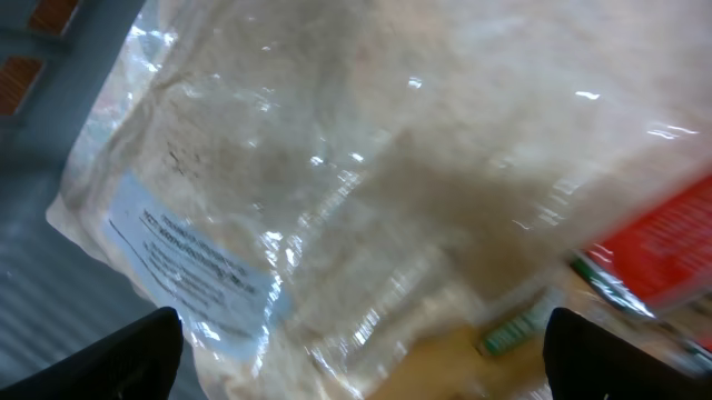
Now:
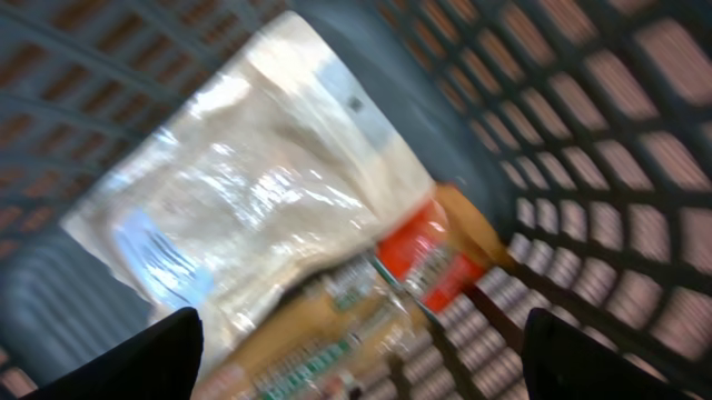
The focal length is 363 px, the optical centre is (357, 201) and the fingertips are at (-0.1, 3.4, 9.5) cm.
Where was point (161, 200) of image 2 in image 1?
[159, 150]
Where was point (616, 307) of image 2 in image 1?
out of view
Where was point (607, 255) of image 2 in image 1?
out of view
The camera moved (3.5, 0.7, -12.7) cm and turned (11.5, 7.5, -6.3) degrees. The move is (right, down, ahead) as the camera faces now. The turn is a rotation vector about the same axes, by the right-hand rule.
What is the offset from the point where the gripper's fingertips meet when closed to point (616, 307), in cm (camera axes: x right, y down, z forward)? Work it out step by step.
Match in image 1: out of view, so can't triangulate
Depth by eye ≈ 16.2 cm
Right of the camera ≈ 11.7 cm
Down from the camera ≈ 4.8 cm
Offset = (right, down, depth) − fingertips = (11.7, 4.8, 16.2) − (-0.1, 3.4, 9.5) = (11.8, 1.4, 6.7) cm
Between the fingers? no
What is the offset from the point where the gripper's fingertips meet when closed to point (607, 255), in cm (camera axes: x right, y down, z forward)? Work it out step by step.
Match in image 1: out of view, so can't triangulate
Depth by eye ≈ 17.7 cm
Right of the camera ≈ 12.4 cm
Down from the camera ≈ 2.7 cm
Offset = (right, down, depth) − fingertips = (12.4, 2.7, 17.7) − (-0.1, 3.4, 9.5) = (12.5, -0.7, 8.2) cm
Between the fingers? no
